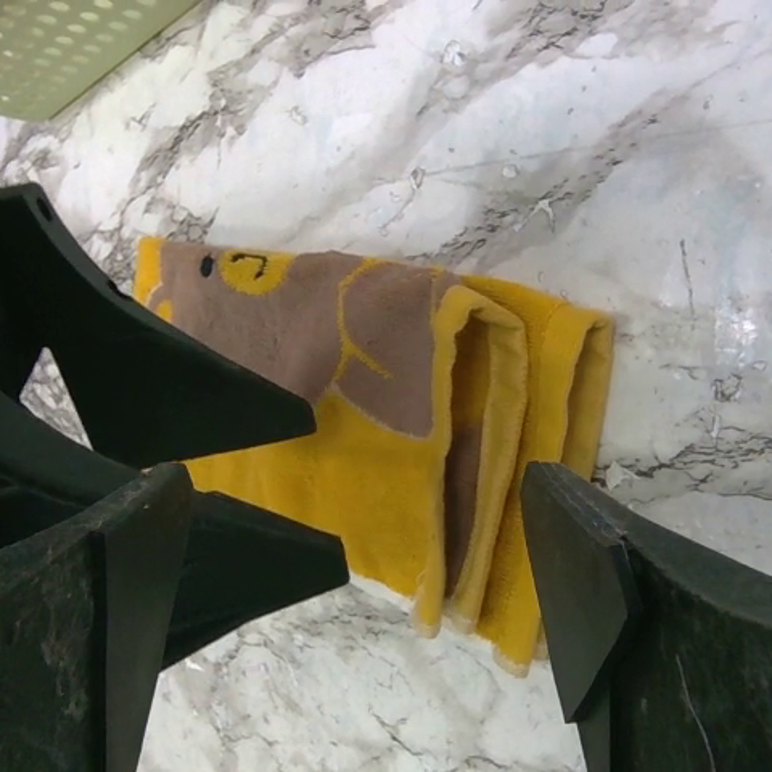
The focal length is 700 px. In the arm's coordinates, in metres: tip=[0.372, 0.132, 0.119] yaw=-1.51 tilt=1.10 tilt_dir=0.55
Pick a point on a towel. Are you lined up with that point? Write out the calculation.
Towel: pixel (433, 357)
Where the gripper would land if it went straight down: (579, 451)
Error right in the image ≈ -0.038 m
Error up in the image ≈ 0.031 m
Image right, in the arm's axes = (cos(yaw), sin(yaw)) = (cos(-1.51), sin(-1.51)) = (0.061, -0.998)
Image up, in the arm's axes = (-sin(yaw), cos(yaw)) = (0.998, 0.061)
Move = error right × image right + error up × image up = -0.038 × (0.061, -0.998) + 0.031 × (0.998, 0.061) = (0.029, 0.040) m
Goal = tip + move = (0.372, 0.132) + (0.029, 0.040) = (0.401, 0.172) m
Distance to move = √(0.029² + 0.040²) = 0.049 m
Lined up (within 0.02 m)? 0.049 ≥ 0.02, so no
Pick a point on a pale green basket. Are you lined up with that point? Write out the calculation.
Pale green basket: pixel (7, 63)
Where the gripper would land if it went straight down: (579, 451)
Error right in the image ≈ -0.315 m
Error up in the image ≈ 0.213 m
Image right, in the arm's axes = (cos(yaw), sin(yaw)) = (cos(-1.51), sin(-1.51)) = (0.061, -0.998)
Image up, in the arm's axes = (-sin(yaw), cos(yaw)) = (0.998, 0.061)
Move = error right × image right + error up × image up = -0.315 × (0.061, -0.998) + 0.213 × (0.998, 0.061) = (0.193, 0.327) m
Goal = tip + move = (0.372, 0.132) + (0.193, 0.327) = (0.565, 0.459) m
Distance to move = √(0.193² + 0.327²) = 0.380 m
Lined up (within 0.02 m)? 0.380 ≥ 0.02, so no
